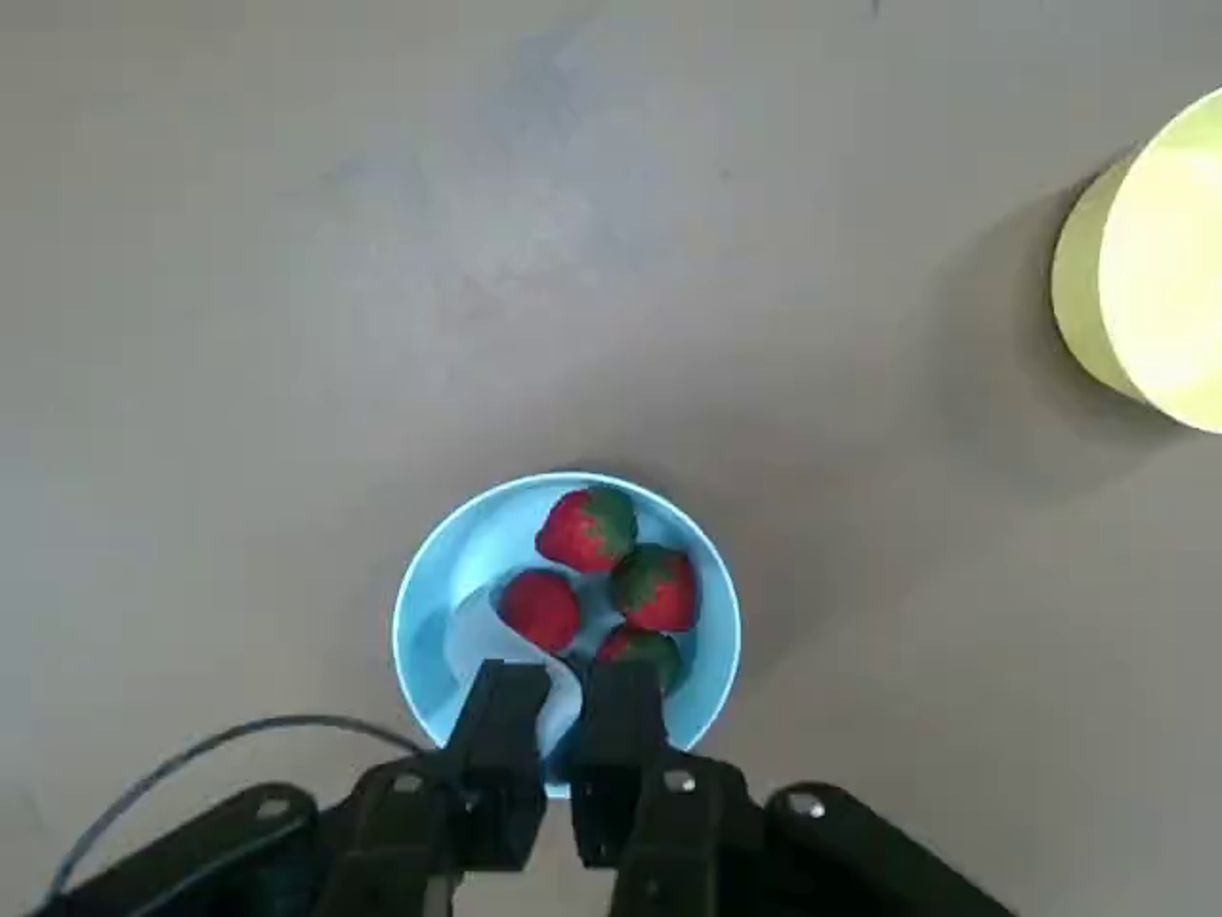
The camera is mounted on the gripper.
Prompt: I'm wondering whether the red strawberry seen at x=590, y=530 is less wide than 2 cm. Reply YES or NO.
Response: NO

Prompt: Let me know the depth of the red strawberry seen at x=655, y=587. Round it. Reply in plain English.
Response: That's 26 cm.

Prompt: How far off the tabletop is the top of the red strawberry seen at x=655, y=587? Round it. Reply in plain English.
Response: It reaches 4 cm.

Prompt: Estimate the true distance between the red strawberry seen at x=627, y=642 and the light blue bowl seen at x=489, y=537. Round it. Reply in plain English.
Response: ~7 cm

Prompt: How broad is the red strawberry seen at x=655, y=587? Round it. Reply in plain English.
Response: It measures about 3 cm.

